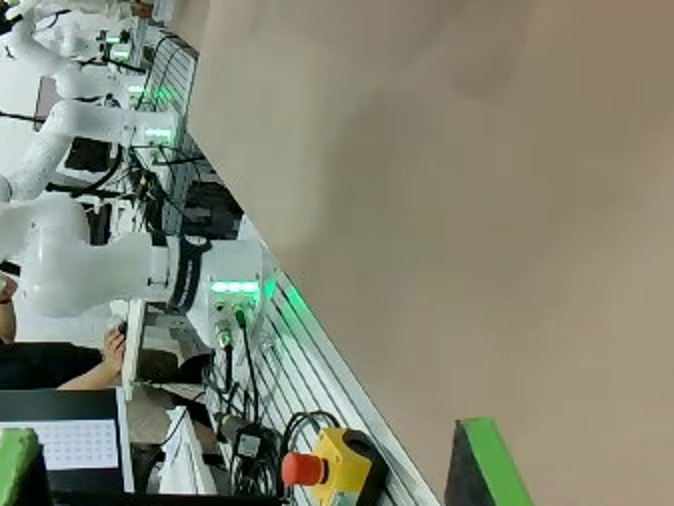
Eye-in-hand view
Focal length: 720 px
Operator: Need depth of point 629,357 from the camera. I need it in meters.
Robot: The camera is 0.314 m from point 629,357.
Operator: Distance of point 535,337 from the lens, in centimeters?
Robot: Roughly 37.7 cm from the viewpoint.
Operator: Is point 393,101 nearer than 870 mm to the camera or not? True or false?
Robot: True
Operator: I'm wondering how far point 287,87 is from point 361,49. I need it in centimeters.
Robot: I'd say 17.7 cm.
